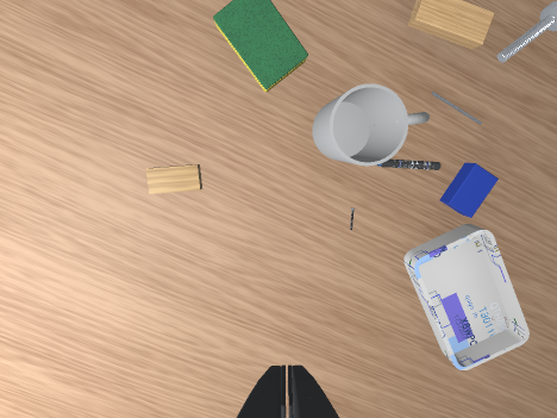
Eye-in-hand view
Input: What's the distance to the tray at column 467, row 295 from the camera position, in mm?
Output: approximately 464 millimetres
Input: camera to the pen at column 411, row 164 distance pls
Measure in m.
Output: approximately 0.426 metres
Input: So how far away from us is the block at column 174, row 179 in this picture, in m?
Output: approximately 0.411 metres
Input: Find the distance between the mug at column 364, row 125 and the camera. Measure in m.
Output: approximately 0.421 metres
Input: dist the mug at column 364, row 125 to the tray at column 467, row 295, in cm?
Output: approximately 25.3 centimetres
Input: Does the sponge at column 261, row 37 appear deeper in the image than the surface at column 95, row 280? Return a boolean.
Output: false
